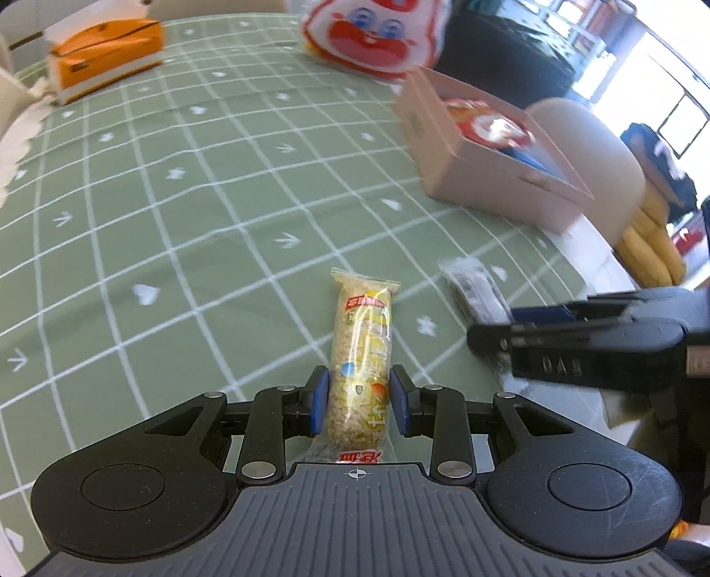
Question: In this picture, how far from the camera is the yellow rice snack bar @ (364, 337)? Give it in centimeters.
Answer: about 15.4 centimeters

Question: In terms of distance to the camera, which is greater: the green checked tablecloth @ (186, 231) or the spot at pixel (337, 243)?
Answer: the spot at pixel (337, 243)

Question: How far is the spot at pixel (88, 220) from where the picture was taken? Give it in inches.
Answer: about 7.0 inches

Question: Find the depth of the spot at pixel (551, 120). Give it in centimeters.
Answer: about 64.4 centimeters

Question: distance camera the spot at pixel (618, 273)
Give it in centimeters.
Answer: about 37.0 centimeters

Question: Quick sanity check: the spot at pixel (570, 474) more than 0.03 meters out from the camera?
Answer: yes

